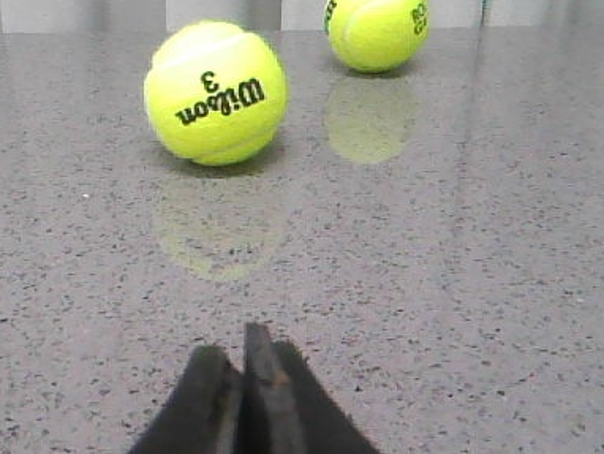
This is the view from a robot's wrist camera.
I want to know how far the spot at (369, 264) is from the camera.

0.303 meters.

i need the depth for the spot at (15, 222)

0.336 meters.

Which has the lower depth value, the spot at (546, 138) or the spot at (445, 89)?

The spot at (546, 138).

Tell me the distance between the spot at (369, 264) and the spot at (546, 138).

0.174 meters.

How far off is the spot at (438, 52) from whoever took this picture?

0.590 meters.

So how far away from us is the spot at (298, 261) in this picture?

0.306 meters.

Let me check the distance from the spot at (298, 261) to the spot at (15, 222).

0.130 meters.

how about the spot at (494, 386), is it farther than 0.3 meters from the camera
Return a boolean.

False

